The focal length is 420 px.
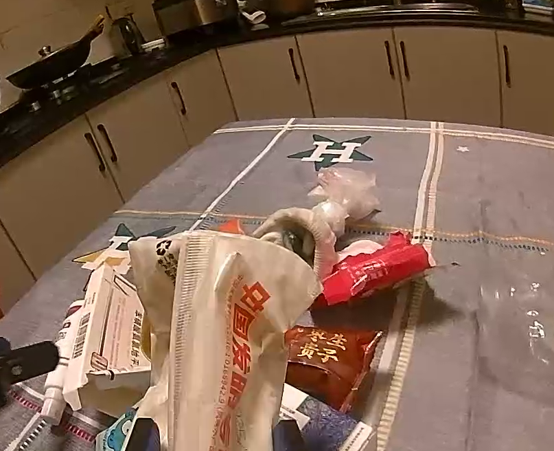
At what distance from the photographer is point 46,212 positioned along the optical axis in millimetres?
1001

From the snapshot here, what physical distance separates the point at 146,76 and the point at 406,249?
130.8 cm

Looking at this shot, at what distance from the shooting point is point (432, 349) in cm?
23.7

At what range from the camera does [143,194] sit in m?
0.505

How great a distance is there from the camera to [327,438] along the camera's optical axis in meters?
0.162

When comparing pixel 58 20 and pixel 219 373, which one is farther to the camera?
pixel 58 20

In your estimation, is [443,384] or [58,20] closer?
[443,384]

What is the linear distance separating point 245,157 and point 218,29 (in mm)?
1371

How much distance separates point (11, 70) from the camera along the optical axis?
135.1cm

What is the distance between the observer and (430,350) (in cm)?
23.6

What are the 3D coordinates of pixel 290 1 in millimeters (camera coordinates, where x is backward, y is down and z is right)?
(-1745, -1035, 95)

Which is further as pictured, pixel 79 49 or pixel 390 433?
pixel 79 49

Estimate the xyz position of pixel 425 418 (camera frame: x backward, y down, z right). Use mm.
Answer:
(-197, 97, 83)

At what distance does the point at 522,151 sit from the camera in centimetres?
44.6

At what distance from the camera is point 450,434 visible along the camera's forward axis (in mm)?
186

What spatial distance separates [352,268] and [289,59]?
1.496 meters

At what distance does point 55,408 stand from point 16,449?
0.043 m

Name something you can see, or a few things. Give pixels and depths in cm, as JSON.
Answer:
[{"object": "white pouch", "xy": [221, 381], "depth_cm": 10.3}, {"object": "red wrapper", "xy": [377, 269], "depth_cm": 24.0}, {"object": "brown packet", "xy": [322, 354], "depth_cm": 20.9}]
